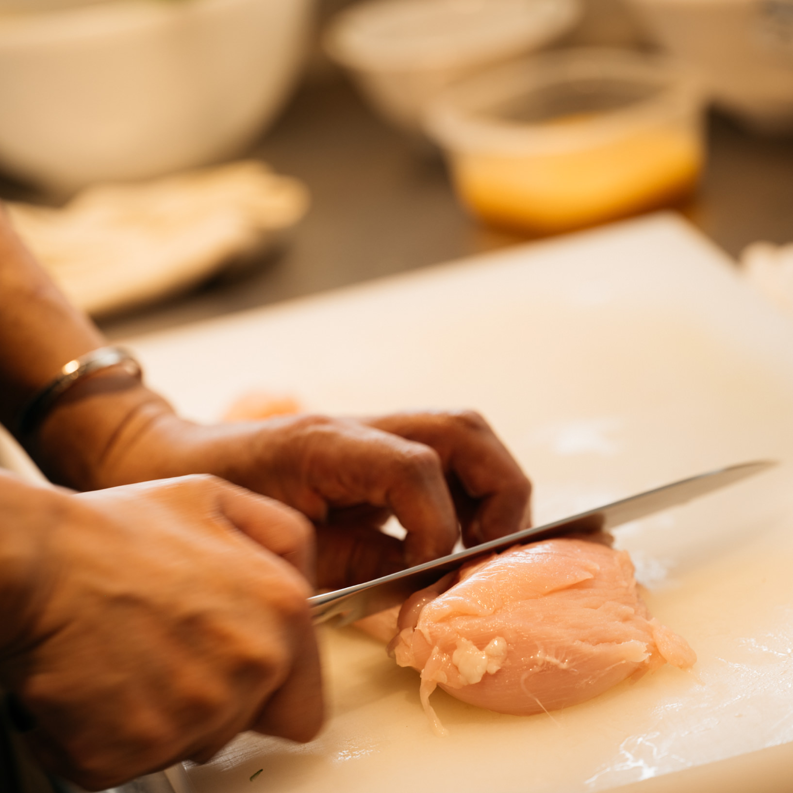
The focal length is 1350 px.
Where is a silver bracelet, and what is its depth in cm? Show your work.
Position in the image: (72, 378)
Opposite edges: (17, 422), (124, 350)
Size in pixels = sqrt((124 - 17)^2 + (422 - 350)^2) = 129 px
Actual size: about 5.3 cm
Distance from the camera = focal length * actual size / size in pixels = 1350 * 5.3 / 129 = 55.5 cm
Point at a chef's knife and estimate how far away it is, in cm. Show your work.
Position in the image: (575, 523)
Opposite edges: (311, 612), (775, 463)
Size in pixels = sqrt((775 - 311)^2 + (612 - 463)^2) = 487 px
Actual size: about 17.5 cm
Distance from the camera = focal length * actual size / size in pixels = 1350 * 17.5 / 487 = 48.5 cm
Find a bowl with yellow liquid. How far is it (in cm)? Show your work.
Position in the image: (571, 140)
Opposite edges: (442, 147), (702, 127)
Size in pixels = sqrt((702 - 442)^2 + (147 - 127)^2) = 261 px
Actual size: about 15.6 cm
Distance from the camera = focal length * actual size / size in pixels = 1350 * 15.6 / 261 = 80.7 cm
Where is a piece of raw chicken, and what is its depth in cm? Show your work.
Position in the image: (534, 628)
Opposite edges: (388, 647), (684, 640)
Size in pixels = sqrt((684 - 388)^2 + (647 - 640)^2) = 296 px
Actual size: about 10.1 cm
Distance from the camera = focal length * actual size / size in pixels = 1350 * 10.1 / 296 = 46.1 cm
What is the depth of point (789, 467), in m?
0.536
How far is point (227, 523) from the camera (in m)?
0.428
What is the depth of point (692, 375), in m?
0.606
